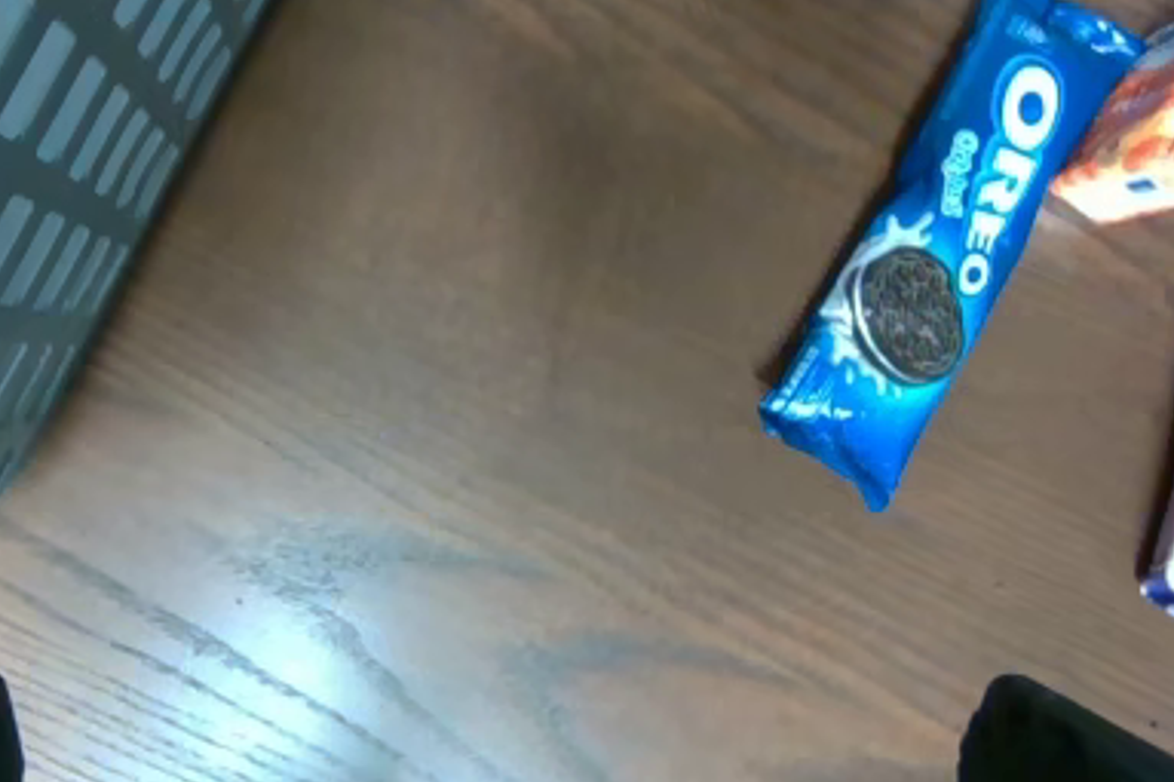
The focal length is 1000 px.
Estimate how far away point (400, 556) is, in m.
0.367
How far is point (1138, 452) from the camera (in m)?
0.370
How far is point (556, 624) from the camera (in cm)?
36.6
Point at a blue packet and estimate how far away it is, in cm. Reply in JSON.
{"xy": [1046, 56], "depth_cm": 35.1}
